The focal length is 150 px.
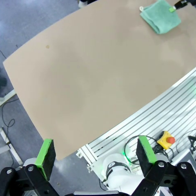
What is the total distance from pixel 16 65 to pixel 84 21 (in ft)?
1.37

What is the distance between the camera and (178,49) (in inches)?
26.76

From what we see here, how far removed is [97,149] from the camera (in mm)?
792

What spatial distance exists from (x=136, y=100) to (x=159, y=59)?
0.803 ft

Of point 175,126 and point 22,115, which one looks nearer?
point 175,126

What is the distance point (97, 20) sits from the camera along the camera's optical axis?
0.69 meters

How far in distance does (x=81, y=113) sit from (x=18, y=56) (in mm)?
448

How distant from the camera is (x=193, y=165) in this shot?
28.41 inches

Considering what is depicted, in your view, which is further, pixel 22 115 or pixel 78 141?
pixel 22 115

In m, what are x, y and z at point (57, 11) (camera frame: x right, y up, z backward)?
(-0.506, 1.102, -1.619)

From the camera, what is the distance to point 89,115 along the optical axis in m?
0.66

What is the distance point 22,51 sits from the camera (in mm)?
679

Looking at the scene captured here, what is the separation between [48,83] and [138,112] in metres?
0.50

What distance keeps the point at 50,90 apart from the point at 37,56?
0.625 ft

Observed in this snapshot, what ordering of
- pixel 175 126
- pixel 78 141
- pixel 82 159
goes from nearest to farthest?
pixel 78 141 → pixel 175 126 → pixel 82 159

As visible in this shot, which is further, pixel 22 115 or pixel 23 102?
pixel 22 115

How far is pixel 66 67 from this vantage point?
0.67 m

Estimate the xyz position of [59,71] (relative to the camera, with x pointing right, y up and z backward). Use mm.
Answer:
(-180, 122, -672)

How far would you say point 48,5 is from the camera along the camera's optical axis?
1626mm

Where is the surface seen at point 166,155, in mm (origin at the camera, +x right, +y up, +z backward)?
(407, -334, -766)

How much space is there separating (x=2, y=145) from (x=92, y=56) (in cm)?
165.1

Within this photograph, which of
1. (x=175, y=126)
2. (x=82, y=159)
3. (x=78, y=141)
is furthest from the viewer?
(x=82, y=159)

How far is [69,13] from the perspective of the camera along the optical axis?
1.62 m
